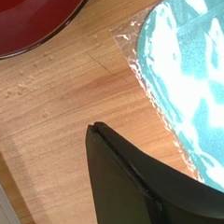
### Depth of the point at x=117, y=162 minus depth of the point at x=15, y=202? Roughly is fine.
About -7 inches.

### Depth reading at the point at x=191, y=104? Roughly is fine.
About 10 inches.

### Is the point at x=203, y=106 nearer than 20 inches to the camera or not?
Yes.

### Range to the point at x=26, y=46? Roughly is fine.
About 9 inches.

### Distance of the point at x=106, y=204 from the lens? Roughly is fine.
About 5 inches.

